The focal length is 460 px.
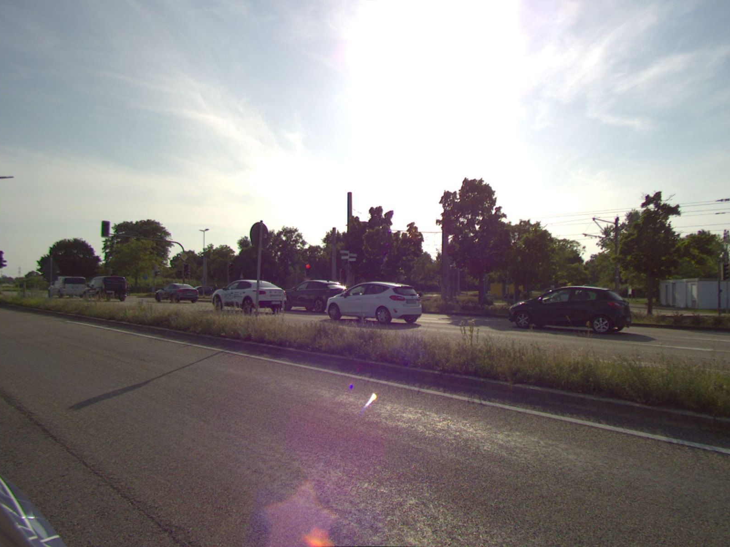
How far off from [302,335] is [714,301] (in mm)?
44908

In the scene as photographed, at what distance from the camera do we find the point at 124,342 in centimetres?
1026

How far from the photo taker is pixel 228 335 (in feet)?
32.6

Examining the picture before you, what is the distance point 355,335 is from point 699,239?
2227cm

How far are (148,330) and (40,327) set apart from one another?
3.85 metres

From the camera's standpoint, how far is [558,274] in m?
23.2

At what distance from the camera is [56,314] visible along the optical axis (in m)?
18.4

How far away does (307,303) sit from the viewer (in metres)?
23.5

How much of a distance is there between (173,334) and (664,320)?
19.4 m

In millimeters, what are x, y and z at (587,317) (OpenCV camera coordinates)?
(6956, 1316, 14037)

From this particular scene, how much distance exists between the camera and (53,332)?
12.4 m

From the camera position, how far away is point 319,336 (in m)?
8.74

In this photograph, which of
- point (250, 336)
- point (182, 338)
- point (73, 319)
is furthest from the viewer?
point (73, 319)

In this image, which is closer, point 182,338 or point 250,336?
point 250,336

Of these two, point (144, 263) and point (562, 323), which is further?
point (144, 263)

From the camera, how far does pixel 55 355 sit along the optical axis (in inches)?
348

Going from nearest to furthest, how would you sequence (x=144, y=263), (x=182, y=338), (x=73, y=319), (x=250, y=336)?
1. (x=250, y=336)
2. (x=182, y=338)
3. (x=73, y=319)
4. (x=144, y=263)

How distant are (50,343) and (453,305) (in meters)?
20.4

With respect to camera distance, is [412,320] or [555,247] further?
[555,247]

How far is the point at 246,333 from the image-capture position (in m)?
9.61

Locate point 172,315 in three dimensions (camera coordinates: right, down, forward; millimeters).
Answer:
(-5025, 1070, 12025)

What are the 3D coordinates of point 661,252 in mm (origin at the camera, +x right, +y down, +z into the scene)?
(14748, -1037, 22312)

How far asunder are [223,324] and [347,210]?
3426 cm
